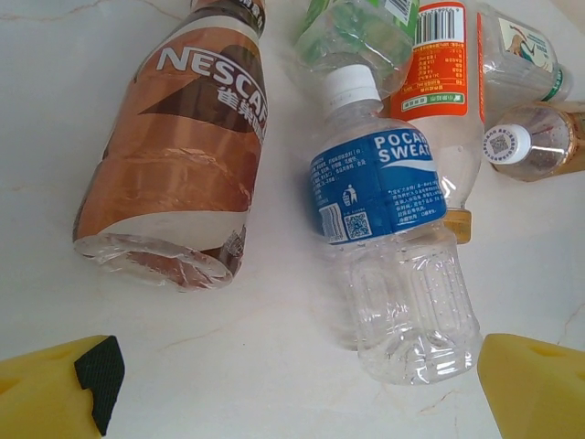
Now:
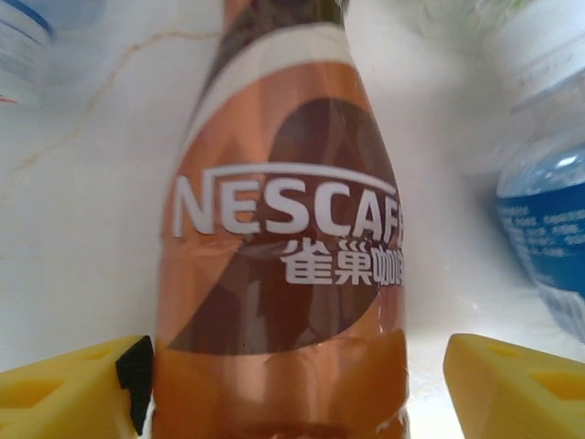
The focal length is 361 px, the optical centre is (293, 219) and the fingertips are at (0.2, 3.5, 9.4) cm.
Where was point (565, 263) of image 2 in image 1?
[334, 185]
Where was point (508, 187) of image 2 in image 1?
[316, 154]
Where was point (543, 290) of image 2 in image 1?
[322, 212]
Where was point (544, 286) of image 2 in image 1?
[322, 208]
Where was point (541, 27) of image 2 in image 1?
[341, 80]
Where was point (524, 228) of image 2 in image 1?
[319, 169]
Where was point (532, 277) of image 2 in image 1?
[318, 206]
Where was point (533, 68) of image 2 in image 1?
[336, 97]
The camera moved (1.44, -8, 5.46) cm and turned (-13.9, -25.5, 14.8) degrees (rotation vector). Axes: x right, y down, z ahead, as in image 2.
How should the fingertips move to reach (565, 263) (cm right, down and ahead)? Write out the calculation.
In image 1: (334, 185)
Lens distortion: small
With the camera's turn undone = (334, 185) rotated by (13.9, 25.5, -14.8) degrees = (500, 42)
Disparity in y = 42 − 263 = -221 px
Pixels from centre = 42 − 219 = -177 px
Depth = (focal length × move down − pixels from centre × move ahead) ÷ disparity = (361 × (-8) − (-177) × 5.46) ÷ (-221) = (-2888 − (-966.42)) ÷ (-221) = -1921.58 ÷ (-221) = 8.7 cm
Right of the camera ≈ 6.7 cm
Down from the camera ≈ 1.1 cm
From the fingertips = (right, down, depth) − fingertips = (6.7, 1.1, 8.7) − (0.2, 3.5, 9.4) = (6.5, -2.4, -0.7) cm
Between the fingers? no
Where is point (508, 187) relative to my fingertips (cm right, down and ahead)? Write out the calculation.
In image 1: (316, 154)
Lens distortion: small
With the camera's turn undone = (316, 154) rotated by (13.9, 25.5, -14.8) degrees = (467, 12)
Disparity in y = 12 − 187 = -175 px
Pixels from centre = 12 − 219 = -207 px
Depth = (focal length × move down − pixels from centre × move ahead) ÷ disparity = (361 × (-8) − (-207) × 5.46) ÷ (-175) = (-2888 − (-1130.22)) ÷ (-175) = -1757.78 ÷ (-175) = 10.0 cm
Right of the camera = (x − centre x) × depth ÷ focal length = (508 − 293) × 10.0 ÷ 361 = 6.0 cm
Down from the camera = (y − centre y) × depth ÷ focal length = (187 − 219) × 10.0 ÷ 361 = -0.9 cm
From the fingertips = (right, down, depth) − fingertips = (6.0, -0.9, 10.0) − (0.2, 3.5, 9.4) = (5.8, -4.4, 0.6) cm
Between the fingers? no
